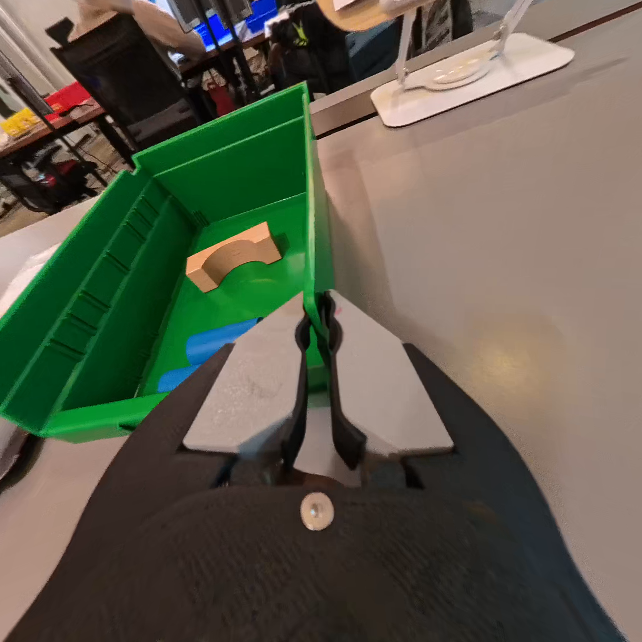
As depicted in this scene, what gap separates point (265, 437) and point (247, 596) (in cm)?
2.9

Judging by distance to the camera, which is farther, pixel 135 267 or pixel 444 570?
pixel 135 267

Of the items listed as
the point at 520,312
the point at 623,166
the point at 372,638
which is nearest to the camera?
the point at 372,638

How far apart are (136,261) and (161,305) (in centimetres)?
4.8

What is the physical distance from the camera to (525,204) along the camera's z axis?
0.230 metres

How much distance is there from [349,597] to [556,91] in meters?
0.471

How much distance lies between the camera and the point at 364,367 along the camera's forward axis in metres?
0.086

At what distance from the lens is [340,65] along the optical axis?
1.396 m

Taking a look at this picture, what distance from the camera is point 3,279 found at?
51.6 centimetres

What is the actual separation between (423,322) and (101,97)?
214.9cm

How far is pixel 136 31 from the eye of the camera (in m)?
1.280

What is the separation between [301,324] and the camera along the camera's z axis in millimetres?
106

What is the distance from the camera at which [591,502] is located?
126 mm

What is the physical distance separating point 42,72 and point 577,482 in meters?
7.887

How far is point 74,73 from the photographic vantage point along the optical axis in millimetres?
1363

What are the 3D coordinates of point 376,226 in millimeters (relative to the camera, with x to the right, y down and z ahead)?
(55, -94, 274)

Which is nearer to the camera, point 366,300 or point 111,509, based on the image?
point 111,509

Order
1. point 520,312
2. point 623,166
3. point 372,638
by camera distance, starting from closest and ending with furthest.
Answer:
point 372,638, point 520,312, point 623,166

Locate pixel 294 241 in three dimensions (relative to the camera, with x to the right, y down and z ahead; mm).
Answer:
(-28, -85, 293)

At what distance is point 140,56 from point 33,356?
1.923m

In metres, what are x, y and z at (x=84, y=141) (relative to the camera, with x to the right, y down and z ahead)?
(-3.412, -2.595, 3.968)

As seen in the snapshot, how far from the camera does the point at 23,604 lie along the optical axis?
177 mm
